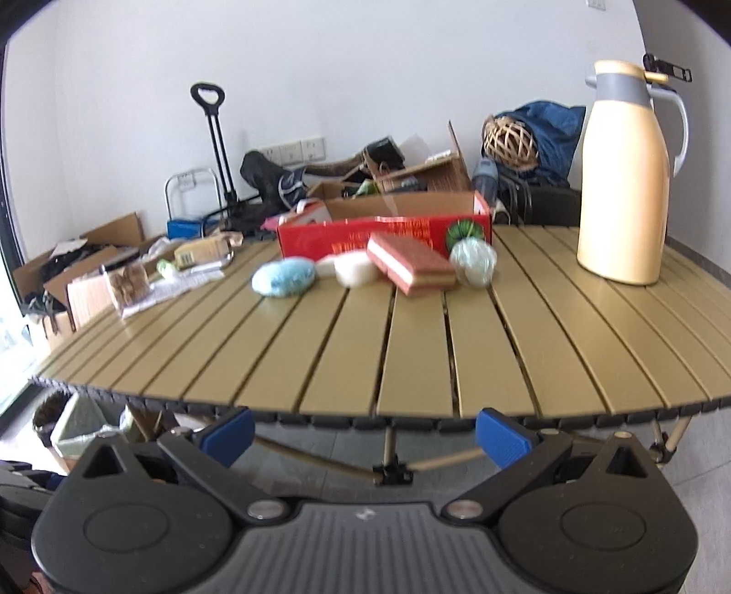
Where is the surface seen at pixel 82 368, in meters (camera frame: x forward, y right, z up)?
(0.350, -0.404, -0.054)

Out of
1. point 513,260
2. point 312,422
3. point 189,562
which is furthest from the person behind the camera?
point 513,260

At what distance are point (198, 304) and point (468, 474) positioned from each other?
66.5cm

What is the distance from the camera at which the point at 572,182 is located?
1.046 metres

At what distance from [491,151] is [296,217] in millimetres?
774

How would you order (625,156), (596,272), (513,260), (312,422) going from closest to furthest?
(312,422), (625,156), (596,272), (513,260)

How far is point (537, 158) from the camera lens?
90.0 centimetres

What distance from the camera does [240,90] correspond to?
104.1 centimetres

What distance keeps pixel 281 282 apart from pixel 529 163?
0.932m

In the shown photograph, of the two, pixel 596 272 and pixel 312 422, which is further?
pixel 596 272

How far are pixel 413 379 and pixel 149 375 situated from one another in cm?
28.3

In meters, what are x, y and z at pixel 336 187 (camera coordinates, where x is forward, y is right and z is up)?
(1.054, -0.106, 0.472)

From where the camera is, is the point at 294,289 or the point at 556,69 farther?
the point at 556,69

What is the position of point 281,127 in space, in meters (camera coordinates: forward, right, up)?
(1.119, -0.338, 0.785)

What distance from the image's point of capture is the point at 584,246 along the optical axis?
1.372 feet

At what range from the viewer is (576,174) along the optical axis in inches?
40.36

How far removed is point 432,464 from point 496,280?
246mm

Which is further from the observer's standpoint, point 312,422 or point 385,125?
point 385,125

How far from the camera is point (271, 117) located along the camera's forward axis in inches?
43.30

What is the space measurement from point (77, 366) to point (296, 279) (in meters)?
0.357

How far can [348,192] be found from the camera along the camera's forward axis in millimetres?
1033

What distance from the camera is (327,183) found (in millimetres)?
1055

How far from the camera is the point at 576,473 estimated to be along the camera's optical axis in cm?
7.5
